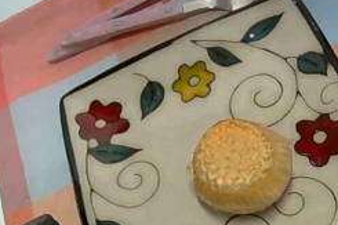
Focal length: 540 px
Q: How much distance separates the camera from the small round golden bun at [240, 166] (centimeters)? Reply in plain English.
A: The distance between the lens and the small round golden bun at [240, 166] is 34 cm.
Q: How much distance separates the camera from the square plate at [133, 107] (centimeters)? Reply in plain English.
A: The distance between the lens and the square plate at [133, 107] is 43 cm.
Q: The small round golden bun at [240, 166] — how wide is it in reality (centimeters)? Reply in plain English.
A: The real width of the small round golden bun at [240, 166] is roughly 7 cm.
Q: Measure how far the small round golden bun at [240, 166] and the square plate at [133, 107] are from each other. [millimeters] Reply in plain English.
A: The direct distance between the small round golden bun at [240, 166] and the square plate at [133, 107] works out to 130 mm.
